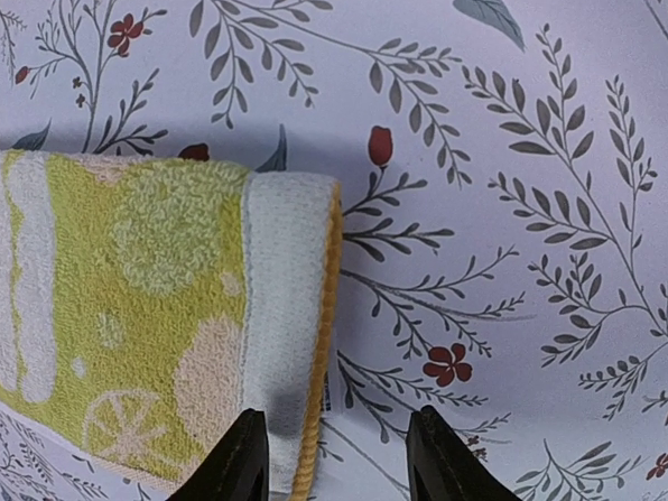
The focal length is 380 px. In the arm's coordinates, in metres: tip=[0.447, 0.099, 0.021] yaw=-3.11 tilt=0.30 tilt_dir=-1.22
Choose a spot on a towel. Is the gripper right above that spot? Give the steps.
Towel: at (155, 294)
Spot straight below the gripper: (341, 399)
Error right in the image ≈ -0.052 m
Error up in the image ≈ 0.034 m
Image right, in the arm's axes = (cos(yaw), sin(yaw)) = (cos(-3.11), sin(-3.11)) = (-1.000, -0.032)
Image up, in the arm's axes = (-sin(yaw), cos(yaw)) = (0.032, -1.000)
Move = error right · image right + error up · image up = -0.052 · (-1.000, -0.032) + 0.034 · (0.032, -1.000) = (0.053, -0.032) m
Target = tip + move = (0.447, 0.099) + (0.053, -0.032) = (0.500, 0.067) m
Length of the move = √(0.053² + (-0.032)²) = 0.062 m
Lined up (within 0.02 m)? 0.062 ≥ 0.02, so no
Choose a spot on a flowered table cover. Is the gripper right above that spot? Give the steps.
Flowered table cover: at (495, 108)
Spot straight below the gripper: (341, 399)
Error right in the image ≈ 0.042 m
Error up in the image ≈ 0.082 m
Image right, in the arm's axes = (cos(yaw), sin(yaw)) = (cos(-3.11), sin(-3.11)) = (-1.000, -0.032)
Image up, in the arm's axes = (-sin(yaw), cos(yaw)) = (0.032, -1.000)
Move = error right · image right + error up · image up = 0.042 · (-1.000, -0.032) + 0.082 · (0.032, -1.000) = (-0.039, -0.083) m
Target = tip + move = (0.447, 0.099) + (-0.039, -0.083) = (0.408, 0.016) m
Length of the move = √((-0.039)² + (-0.083)²) = 0.092 m
Lined up (within 0.02 m)? 0.092 ≥ 0.02, so no
